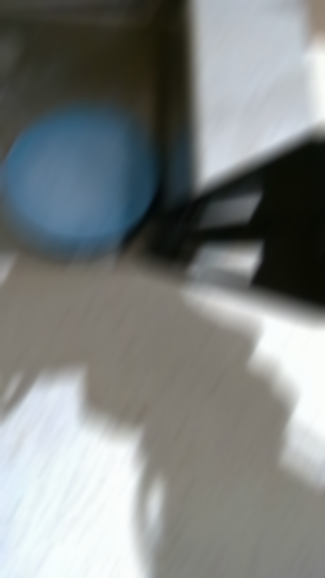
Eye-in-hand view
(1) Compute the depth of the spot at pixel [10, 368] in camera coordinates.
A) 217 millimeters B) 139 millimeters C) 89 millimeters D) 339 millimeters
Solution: A
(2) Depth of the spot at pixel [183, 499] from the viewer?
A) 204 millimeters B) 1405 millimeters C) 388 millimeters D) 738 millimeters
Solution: A
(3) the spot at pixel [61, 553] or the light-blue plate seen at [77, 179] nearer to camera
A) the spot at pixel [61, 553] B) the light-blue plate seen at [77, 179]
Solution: A
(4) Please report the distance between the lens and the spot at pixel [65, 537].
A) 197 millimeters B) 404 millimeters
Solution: A
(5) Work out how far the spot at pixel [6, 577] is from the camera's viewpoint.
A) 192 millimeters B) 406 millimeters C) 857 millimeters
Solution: A
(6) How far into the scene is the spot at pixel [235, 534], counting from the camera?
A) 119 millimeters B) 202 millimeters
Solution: B
